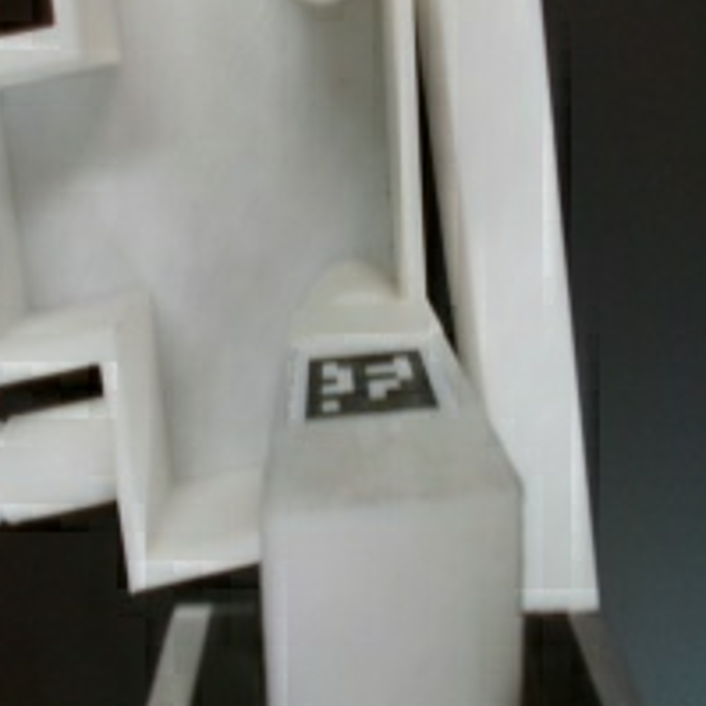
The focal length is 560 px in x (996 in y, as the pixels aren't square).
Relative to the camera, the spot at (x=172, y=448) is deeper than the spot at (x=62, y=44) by 2.7 cm.
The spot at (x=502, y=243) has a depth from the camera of 11.6 cm.
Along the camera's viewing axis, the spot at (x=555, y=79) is 13.8 cm out.
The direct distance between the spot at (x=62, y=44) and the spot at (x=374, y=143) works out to 6.8 cm.
